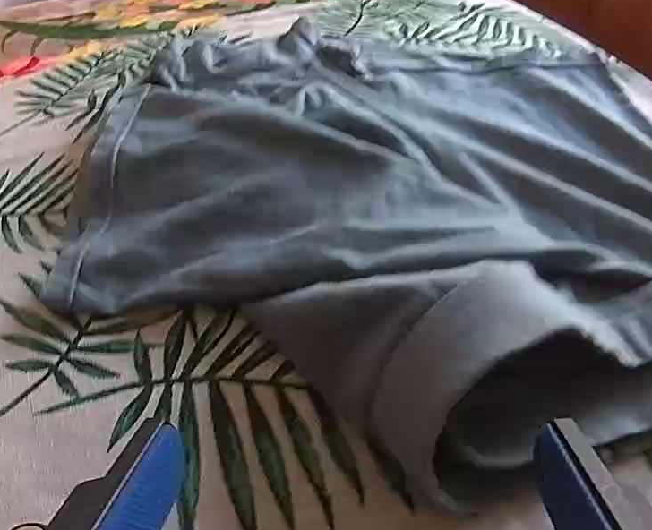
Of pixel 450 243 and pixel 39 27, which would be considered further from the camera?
pixel 39 27

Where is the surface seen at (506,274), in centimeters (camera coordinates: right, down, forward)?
(5.0, 0.2, 14.9)

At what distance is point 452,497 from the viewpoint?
0.142 meters

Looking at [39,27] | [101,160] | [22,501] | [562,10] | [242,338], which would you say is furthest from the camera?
[562,10]

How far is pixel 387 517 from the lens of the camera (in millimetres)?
141

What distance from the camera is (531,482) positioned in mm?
146

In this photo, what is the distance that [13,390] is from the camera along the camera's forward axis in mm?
166

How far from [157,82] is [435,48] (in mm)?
178

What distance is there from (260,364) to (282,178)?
0.266ft

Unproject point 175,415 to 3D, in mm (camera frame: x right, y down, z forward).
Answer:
(-47, 46, 163)

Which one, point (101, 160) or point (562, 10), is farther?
point (562, 10)

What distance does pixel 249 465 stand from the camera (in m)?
0.152

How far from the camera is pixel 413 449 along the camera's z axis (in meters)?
0.137

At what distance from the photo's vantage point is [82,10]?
1.097 metres

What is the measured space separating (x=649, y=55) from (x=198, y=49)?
125.6 cm

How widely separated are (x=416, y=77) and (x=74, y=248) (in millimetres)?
209

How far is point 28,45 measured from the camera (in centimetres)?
98.4

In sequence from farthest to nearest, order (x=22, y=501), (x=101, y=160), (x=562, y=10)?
(x=562, y=10)
(x=101, y=160)
(x=22, y=501)

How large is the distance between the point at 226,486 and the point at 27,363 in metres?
0.087

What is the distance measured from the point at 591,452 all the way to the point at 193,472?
0.357 ft

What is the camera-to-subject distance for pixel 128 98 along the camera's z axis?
266 mm

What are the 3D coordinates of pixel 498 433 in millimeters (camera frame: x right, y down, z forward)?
(50, 49, 151)

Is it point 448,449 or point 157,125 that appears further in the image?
point 157,125
